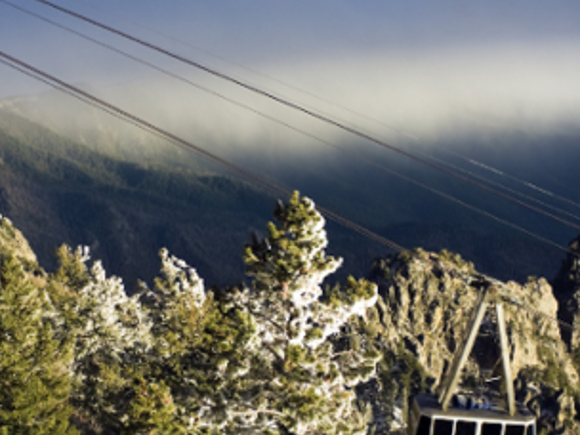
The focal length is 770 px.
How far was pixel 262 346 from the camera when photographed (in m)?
16.3

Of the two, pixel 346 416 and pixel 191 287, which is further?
pixel 191 287

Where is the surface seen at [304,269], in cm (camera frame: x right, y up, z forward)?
(25, -108, 1588)

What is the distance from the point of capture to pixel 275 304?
1637 cm

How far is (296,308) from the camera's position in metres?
16.2

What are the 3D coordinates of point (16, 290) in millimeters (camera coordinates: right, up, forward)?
(-10323, -2801, 28080)

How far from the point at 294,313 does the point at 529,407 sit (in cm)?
687

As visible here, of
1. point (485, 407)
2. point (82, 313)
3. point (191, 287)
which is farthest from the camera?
point (82, 313)

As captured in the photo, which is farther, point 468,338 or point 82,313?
point 82,313

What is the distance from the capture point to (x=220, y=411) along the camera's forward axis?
52.0 ft

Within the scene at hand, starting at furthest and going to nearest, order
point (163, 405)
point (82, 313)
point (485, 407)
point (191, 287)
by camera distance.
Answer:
point (82, 313) > point (191, 287) > point (485, 407) > point (163, 405)

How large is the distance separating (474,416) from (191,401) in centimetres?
603

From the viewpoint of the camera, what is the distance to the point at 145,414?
1484 cm

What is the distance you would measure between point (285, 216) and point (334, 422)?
4318 millimetres

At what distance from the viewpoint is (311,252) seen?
15981mm

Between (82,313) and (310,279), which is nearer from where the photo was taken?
(310,279)

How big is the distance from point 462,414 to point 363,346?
264 cm

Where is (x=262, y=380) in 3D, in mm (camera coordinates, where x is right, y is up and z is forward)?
(-601, -3372, 16003)

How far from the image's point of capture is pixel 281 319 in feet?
53.8

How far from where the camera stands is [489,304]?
15910 mm

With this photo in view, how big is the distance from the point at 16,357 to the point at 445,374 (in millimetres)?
15357

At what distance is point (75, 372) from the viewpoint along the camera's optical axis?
3802cm

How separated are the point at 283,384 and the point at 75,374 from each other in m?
23.6
